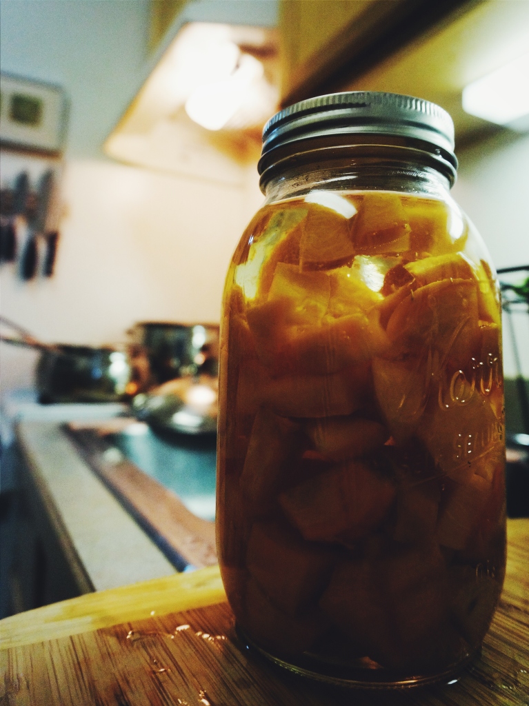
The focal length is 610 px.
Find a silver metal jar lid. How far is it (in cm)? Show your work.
Location: (362, 120)
Edge pixels: (269, 120), (452, 122)
Apparent size = √((452 - 269)² + (122 - 120)²) = 183 px
True size ≈ 8.4 cm
Distance from the camera = focal length × true size / apparent size = 610 × 8.4 / 183 = 28.0 cm
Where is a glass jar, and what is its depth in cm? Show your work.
Location: (361, 402)
Edge pixels: (356, 92), (365, 685)
Apparent size = √((365 - 356)² + (685 - 92)²) = 593 px
True size ≈ 25.6 cm
Distance from the camera = focal length × true size / apparent size = 610 × 25.6 / 593 = 26.3 cm
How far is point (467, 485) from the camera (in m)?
0.264
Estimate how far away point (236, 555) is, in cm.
28.5
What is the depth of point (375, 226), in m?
0.270
